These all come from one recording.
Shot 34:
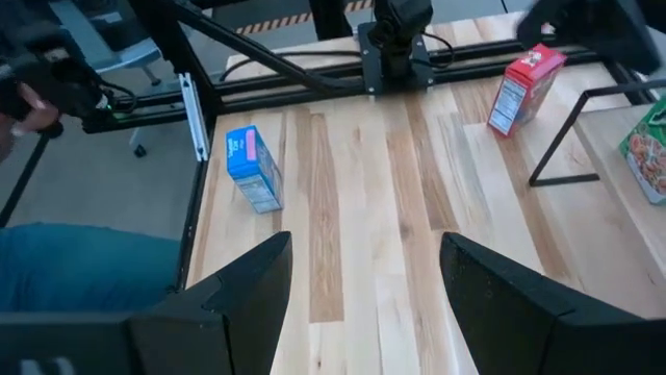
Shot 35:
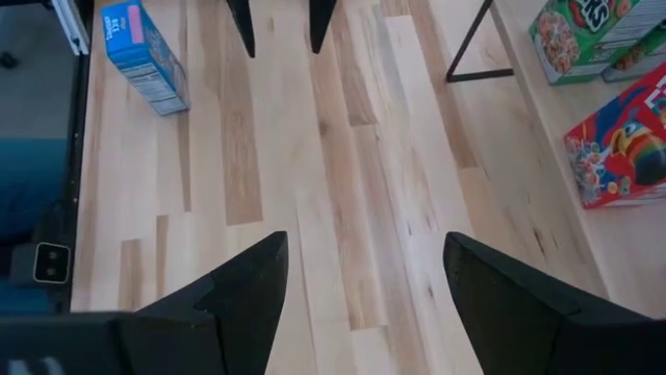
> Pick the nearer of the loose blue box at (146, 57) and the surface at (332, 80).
Closer: the loose blue box at (146, 57)
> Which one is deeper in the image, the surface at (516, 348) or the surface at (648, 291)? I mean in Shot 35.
My answer is the surface at (648, 291).
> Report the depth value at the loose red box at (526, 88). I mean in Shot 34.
46.0 cm or so.
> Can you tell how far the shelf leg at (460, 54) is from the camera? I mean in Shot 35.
The shelf leg at (460, 54) sits about 45.0 cm away.
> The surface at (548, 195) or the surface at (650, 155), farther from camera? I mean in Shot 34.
The surface at (548, 195) is the farther one.
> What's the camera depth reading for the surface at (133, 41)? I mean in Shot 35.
Roughly 36.4 cm.
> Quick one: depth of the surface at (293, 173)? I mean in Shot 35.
About 45.3 cm from the camera.
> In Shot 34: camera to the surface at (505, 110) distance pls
Depth: 51.5 cm.
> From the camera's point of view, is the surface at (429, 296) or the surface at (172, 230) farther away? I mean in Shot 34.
The surface at (172, 230).
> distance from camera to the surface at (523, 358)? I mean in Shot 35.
6.8 cm or so.
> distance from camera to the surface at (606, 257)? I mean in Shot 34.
Roughly 43.3 cm.
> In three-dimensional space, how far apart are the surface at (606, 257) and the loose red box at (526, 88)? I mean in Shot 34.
Roughly 24.7 cm.
